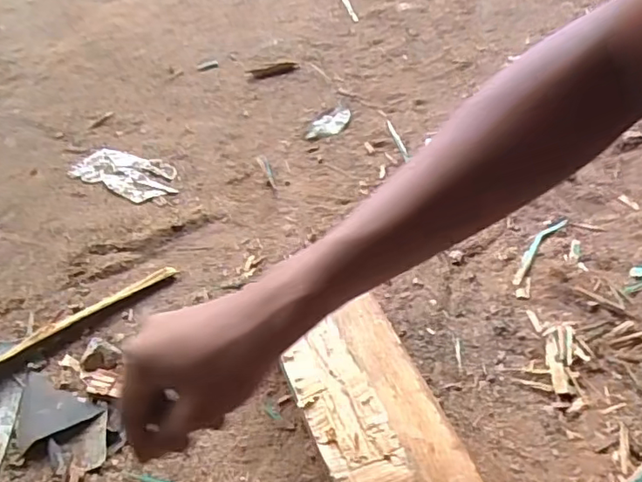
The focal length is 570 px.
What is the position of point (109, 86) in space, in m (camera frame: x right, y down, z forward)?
(-0.277, -0.203, 0.746)

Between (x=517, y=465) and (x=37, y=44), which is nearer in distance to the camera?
(x=517, y=465)

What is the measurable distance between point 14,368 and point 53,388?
4.5cm

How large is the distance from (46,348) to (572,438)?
424mm

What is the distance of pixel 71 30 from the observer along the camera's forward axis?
2.773ft

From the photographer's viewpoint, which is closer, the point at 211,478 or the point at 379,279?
the point at 379,279

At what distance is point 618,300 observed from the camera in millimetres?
483

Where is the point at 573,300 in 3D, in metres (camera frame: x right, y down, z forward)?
(0.215, 0.051, 0.484)

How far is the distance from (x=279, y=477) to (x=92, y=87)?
569mm

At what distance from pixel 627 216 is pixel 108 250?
509 millimetres

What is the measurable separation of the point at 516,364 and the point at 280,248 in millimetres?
237

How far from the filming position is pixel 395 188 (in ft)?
1.014

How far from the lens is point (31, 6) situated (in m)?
0.893

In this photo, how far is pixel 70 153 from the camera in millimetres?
665

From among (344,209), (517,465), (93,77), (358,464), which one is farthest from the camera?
(93,77)

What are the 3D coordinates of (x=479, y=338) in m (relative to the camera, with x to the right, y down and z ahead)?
(0.132, 0.081, 0.476)

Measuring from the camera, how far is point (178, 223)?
57.6 centimetres

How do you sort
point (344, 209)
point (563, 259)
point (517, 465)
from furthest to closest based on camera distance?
point (344, 209) > point (563, 259) > point (517, 465)

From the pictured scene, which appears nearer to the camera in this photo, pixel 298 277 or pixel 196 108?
pixel 298 277

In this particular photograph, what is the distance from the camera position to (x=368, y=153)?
64.5 centimetres

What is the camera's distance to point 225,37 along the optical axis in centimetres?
81.9

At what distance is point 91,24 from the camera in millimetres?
852

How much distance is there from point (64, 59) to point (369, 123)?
0.447 metres
